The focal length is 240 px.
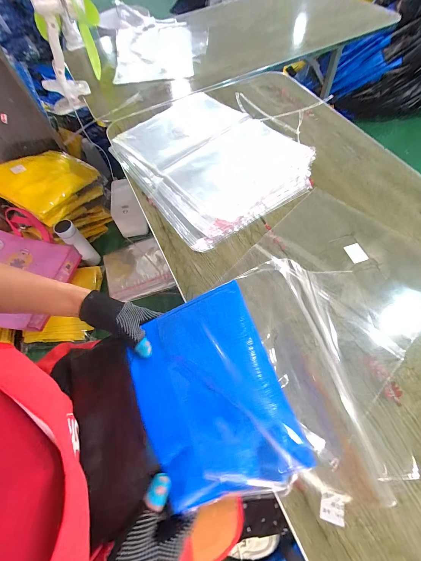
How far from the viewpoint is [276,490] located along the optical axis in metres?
0.271

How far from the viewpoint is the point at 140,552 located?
0.816 feet

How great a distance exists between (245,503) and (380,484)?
0.177m

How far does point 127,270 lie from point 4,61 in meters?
0.675

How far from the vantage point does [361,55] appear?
45.58 inches

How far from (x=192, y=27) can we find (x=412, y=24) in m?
1.013

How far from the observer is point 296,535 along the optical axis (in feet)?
0.950

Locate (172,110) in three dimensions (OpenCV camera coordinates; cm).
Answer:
(-11.2, -50.3, 71.7)

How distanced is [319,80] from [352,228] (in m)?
1.097

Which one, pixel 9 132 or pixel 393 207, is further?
pixel 9 132

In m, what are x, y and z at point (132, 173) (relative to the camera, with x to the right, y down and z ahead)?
(-0.187, -0.256, 0.580)

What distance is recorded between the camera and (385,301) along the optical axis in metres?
0.414

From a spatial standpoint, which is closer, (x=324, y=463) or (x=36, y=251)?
(x=324, y=463)

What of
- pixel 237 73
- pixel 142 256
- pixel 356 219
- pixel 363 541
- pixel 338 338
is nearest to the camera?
pixel 363 541

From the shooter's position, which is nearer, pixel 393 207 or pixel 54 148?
pixel 393 207

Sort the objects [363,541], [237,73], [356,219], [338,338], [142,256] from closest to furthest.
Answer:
[363,541] < [338,338] < [356,219] < [237,73] < [142,256]

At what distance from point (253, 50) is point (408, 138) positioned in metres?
1.133

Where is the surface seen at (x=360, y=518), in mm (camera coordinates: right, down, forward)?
(181, 286, 292)

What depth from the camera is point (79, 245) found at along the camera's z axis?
0.885 metres

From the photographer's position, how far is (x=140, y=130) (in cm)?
66.7

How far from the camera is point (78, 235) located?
2.846ft

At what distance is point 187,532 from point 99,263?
0.914m

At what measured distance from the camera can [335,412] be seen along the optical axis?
34.5 cm
